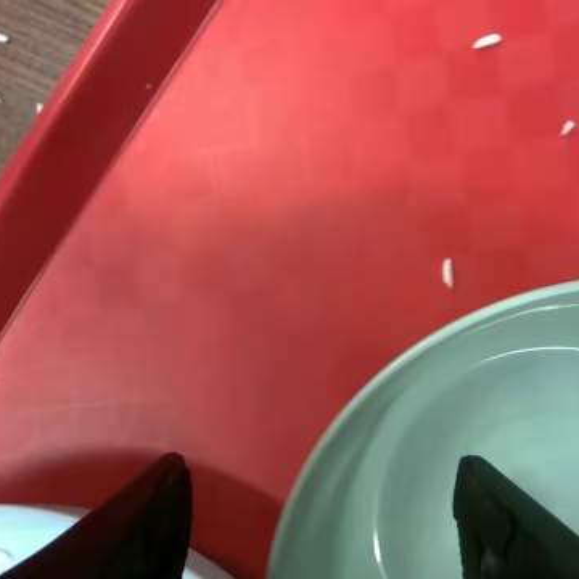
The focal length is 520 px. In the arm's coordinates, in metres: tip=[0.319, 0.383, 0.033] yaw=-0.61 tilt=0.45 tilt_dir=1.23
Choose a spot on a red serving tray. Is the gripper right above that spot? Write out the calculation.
Red serving tray: at (346, 153)
Spot straight below the gripper: (341, 424)
Offset right in the picture ≈ 0.001 m
Offset up in the picture ≈ 0.070 m
Picture right, in the arm's axes = (cos(yaw), sin(yaw)) = (cos(-0.61), sin(-0.61)) = (0.820, -0.573)
Picture up, in the arm's axes = (-sin(yaw), cos(yaw)) = (0.573, 0.820)
Move = offset right × picture right + offset up × picture up = 0.001 × (0.820, -0.573) + 0.070 × (0.573, 0.820) = (0.041, 0.057) m
Goal = tip + move = (0.319, 0.383) + (0.041, 0.057) = (0.360, 0.440) m
Length of the move = √(0.041² + 0.057²) = 0.070 m
Lined up (within 0.02 m)? 0.070 ≥ 0.02, so no
